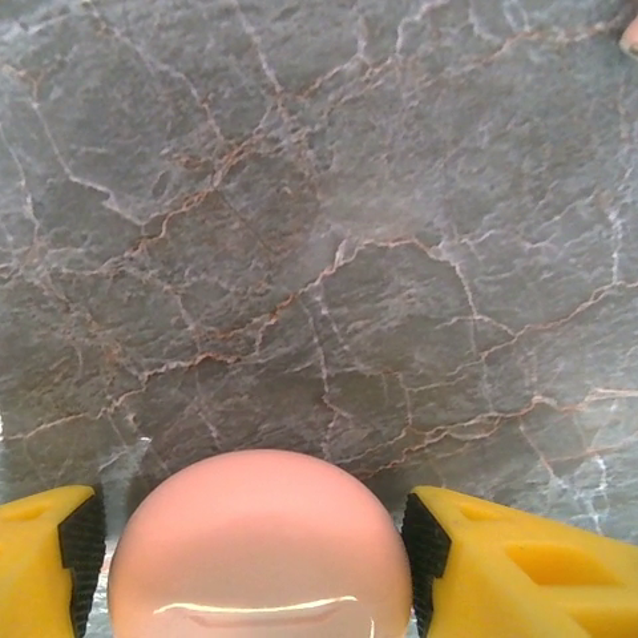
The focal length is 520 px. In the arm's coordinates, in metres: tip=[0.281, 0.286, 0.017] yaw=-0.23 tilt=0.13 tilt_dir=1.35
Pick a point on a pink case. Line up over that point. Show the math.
Pink case: at (261, 525)
Going straight down, the gripper lands at: (251, 510)
Error right in the image ≈ 0.001 m
Error up in the image ≈ 0.012 m, ignoring height (the point only appears below the landing spot because of the viewpoint)
Image right, in the arm's axes = (cos(yaw), sin(yaw)) = (cos(-0.23), sin(-0.23)) = (0.974, -0.228)
Image up, in the arm's axes = (-sin(yaw), cos(yaw)) = (0.228, 0.974)
Move = error right * image right + error up * image up = 0.001 * (0.974, -0.228) + 0.012 * (0.228, 0.974) = (0.004, 0.011) m
Goal = tip + move = (0.281, 0.286) + (0.004, 0.011) = (0.285, 0.297) m
Length of the move = sqrt(0.004^2 + 0.011^2) = 0.012 m
Lined up to begin with (within 0.02 m)? 0.012 < 0.02, so yes
